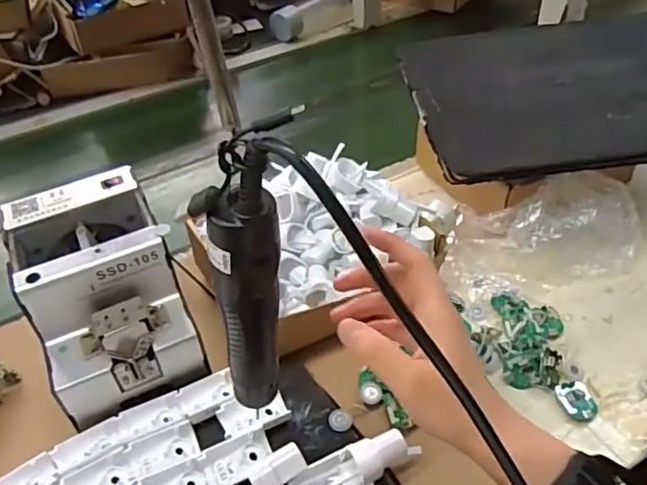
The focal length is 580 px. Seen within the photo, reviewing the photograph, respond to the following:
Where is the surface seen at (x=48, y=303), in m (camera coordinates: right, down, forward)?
(-0.230, 0.051, 0.480)

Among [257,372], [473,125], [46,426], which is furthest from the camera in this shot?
[473,125]

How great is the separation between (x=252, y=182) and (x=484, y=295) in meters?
0.388

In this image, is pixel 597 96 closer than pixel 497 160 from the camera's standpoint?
No

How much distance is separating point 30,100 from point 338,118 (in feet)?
1.873

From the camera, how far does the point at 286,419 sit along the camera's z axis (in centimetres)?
49.6

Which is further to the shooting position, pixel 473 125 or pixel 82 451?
pixel 473 125

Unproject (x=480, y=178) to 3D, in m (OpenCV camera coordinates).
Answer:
(0.157, -0.064, 0.594)

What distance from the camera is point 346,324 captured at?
350 mm

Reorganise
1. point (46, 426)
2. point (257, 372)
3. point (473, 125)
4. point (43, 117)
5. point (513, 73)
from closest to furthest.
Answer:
1. point (257, 372)
2. point (46, 426)
3. point (473, 125)
4. point (513, 73)
5. point (43, 117)

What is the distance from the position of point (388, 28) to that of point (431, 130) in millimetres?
610

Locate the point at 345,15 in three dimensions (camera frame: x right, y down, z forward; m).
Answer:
(0.043, -0.456, 1.177)

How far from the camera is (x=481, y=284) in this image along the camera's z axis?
1.992 ft

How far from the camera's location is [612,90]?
663 millimetres

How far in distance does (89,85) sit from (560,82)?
0.750 m

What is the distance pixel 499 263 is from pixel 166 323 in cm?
34.9

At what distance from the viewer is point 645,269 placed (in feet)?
2.081

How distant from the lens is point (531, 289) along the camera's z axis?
0.616m

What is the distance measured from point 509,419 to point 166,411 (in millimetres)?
300

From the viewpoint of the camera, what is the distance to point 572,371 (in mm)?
542

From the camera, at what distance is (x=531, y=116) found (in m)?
0.649

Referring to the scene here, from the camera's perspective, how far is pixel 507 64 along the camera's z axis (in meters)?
0.717

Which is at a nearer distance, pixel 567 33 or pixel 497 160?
pixel 497 160
